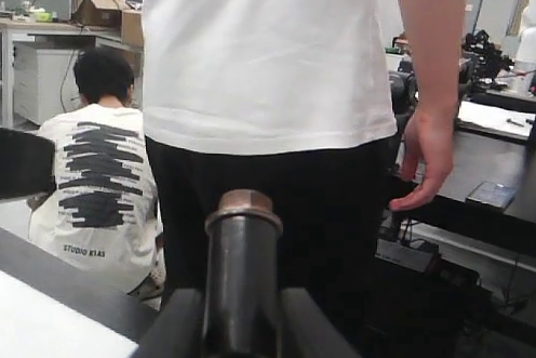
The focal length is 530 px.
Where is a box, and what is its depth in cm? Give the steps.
Pixel: (133, 32)
Edges: (132, 10), (132, 45)
Size in the image = 45 - 10 = 35 px
Physical size ≈ 22.5 cm
Distance from the camera = focal length * physical size / size in the image = 530 * 22.5 / 35 = 340.7 cm
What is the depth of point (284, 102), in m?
0.606
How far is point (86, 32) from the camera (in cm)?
356.0
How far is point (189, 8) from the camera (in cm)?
62.9
